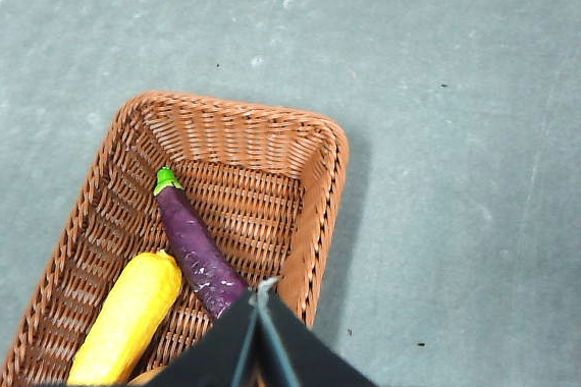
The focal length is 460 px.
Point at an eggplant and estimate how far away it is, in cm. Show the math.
Location: (209, 274)
Endpoints: (173, 254), (208, 231)
Span in the image = sqrt((208 - 173)^2 + (254 - 231)^2) = 42 px
Actual span: about 3.2 cm
Depth = focal length * actual span / span in the image = 460 * 3.2 / 42 = 35.0 cm
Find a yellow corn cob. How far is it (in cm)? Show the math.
Location: (144, 294)
Endpoints: (101, 309), (150, 338)
Span in the image = sqrt((150 - 101)^2 + (338 - 309)^2) = 57 px
Actual span: about 3.9 cm
Depth = focal length * actual span / span in the image = 460 * 3.9 / 57 = 31.5 cm
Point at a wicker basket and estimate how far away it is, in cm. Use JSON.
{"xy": [261, 169], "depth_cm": 40.5}
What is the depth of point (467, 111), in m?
0.426
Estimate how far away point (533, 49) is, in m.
0.447
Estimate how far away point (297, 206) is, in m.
0.390
